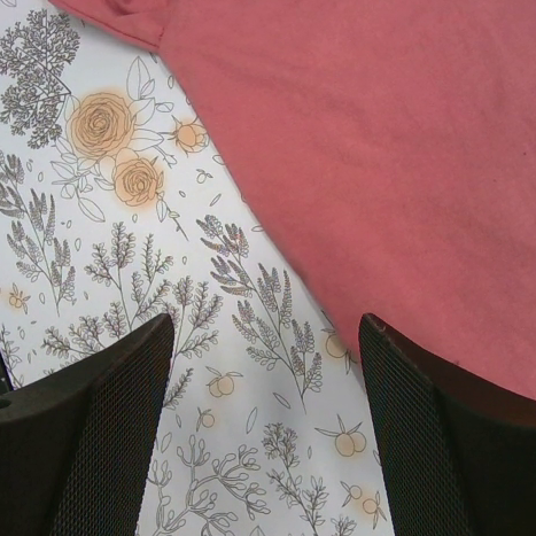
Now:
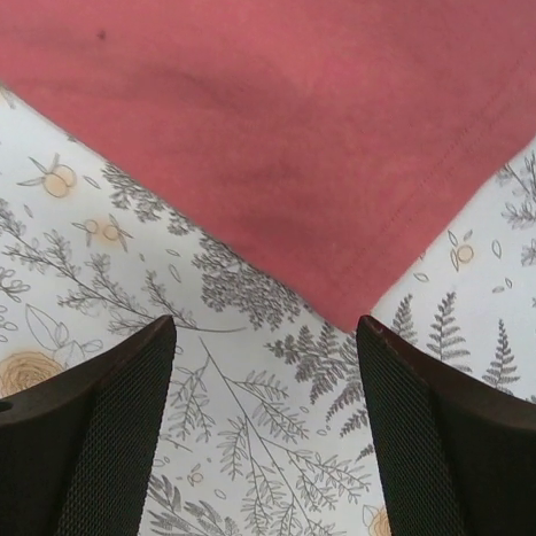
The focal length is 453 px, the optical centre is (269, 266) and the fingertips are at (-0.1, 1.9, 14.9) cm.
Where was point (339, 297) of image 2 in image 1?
out of view
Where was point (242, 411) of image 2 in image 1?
out of view
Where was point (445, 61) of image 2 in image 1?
out of view
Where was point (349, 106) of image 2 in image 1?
out of view
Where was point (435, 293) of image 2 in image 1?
out of view
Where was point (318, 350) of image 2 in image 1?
out of view
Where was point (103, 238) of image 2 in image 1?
[361, 507]
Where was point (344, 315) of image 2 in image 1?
out of view
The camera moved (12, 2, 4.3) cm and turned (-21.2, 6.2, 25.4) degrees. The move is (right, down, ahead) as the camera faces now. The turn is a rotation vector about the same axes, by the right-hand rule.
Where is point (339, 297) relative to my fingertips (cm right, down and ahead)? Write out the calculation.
In image 1: out of view, so can't triangulate
Depth by eye ≈ 20.2 cm
Right of the camera = (x - centre x) * depth / focal length = (339 - 269) * 20.2 / 453 = 3.1 cm
Down from the camera = (y - centre y) * depth / focal length = (297 - 266) * 20.2 / 453 = 1.4 cm
Offset = (right, down, depth) - fingertips = (3.1, 1.4, 20.2) - (-0.1, 1.9, 14.9) = (3.2, -0.5, 5.3) cm
Would closing now pinch that exact spot? no
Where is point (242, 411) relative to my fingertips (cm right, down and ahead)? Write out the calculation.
In image 1: out of view, so can't triangulate
Depth by eye ≈ 22.9 cm
Right of the camera = (x - centre x) * depth / focal length = (242 - 269) * 22.9 / 453 = -1.4 cm
Down from the camera = (y - centre y) * depth / focal length = (411 - 266) * 22.9 / 453 = 7.3 cm
Offset = (right, down, depth) - fingertips = (-1.4, 7.3, 22.9) - (-0.1, 1.9, 14.9) = (-1.3, 5.4, 8.0) cm
Would closing now pinch that exact spot? no
